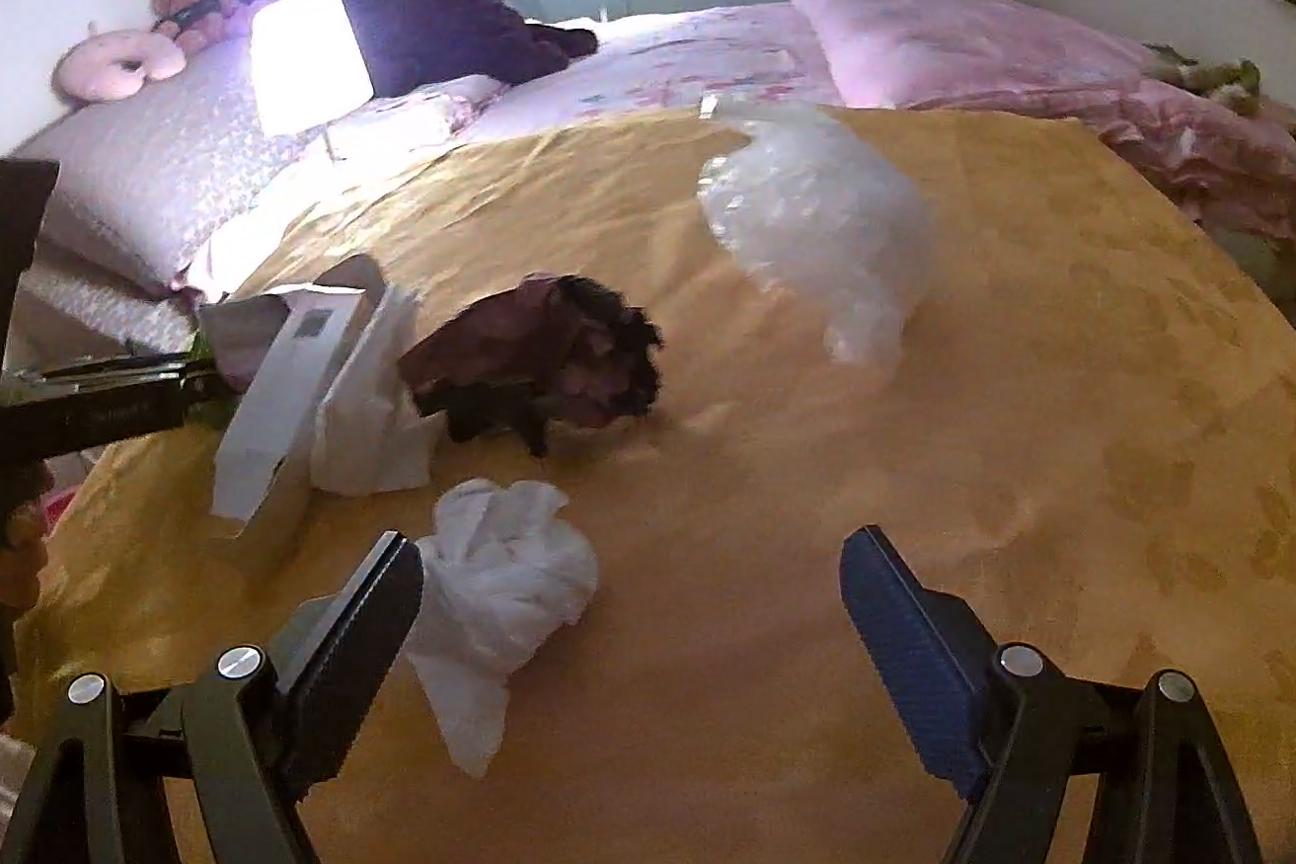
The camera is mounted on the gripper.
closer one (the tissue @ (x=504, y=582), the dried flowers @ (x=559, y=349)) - The tissue.
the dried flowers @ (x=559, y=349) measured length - 3 inches.
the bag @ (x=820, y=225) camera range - 7 inches.
